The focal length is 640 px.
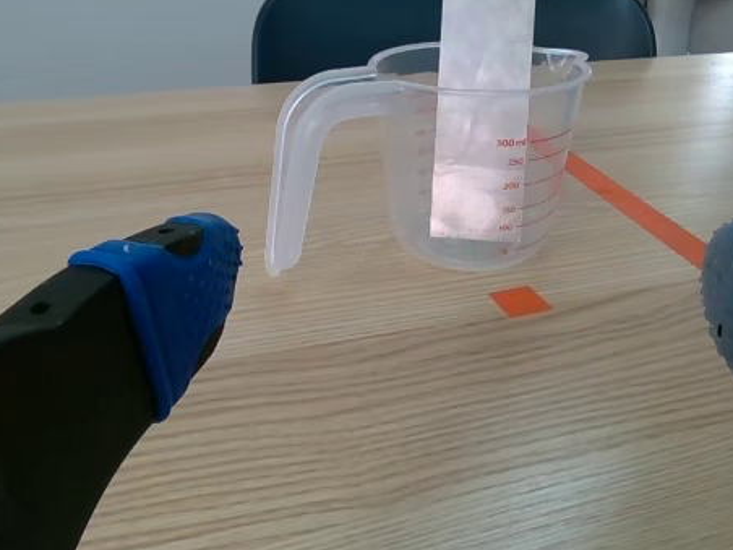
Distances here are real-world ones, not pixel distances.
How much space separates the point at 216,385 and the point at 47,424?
5.92 inches

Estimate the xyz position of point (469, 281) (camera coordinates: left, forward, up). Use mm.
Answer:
(-46, 281, -3)

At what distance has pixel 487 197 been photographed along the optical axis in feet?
0.850

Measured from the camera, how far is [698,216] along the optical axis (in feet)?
1.088

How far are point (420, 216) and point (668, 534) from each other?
0.512 feet

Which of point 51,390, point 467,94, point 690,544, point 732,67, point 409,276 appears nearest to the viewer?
point 51,390

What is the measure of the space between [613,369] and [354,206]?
0.173 m

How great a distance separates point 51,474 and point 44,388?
0.036 feet

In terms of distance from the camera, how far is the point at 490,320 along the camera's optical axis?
0.841 feet

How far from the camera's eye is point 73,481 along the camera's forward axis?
85 millimetres

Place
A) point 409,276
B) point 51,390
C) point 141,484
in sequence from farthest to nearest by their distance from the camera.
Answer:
point 409,276 → point 141,484 → point 51,390

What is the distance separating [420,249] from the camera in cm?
28.9

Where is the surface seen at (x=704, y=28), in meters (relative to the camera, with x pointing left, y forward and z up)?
(-1.276, 2.279, 0.932)

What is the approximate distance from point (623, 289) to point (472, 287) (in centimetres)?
6.6

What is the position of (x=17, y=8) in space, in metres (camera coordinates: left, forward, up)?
(0.489, 0.909, 0.374)

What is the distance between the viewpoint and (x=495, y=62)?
295mm

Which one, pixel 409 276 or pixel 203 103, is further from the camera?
pixel 203 103

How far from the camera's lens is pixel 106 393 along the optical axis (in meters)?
0.090

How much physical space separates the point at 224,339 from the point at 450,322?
0.289 feet

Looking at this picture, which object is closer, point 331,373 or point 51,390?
point 51,390

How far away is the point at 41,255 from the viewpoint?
312 millimetres

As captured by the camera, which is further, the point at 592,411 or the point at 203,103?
the point at 203,103

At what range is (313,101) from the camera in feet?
0.832
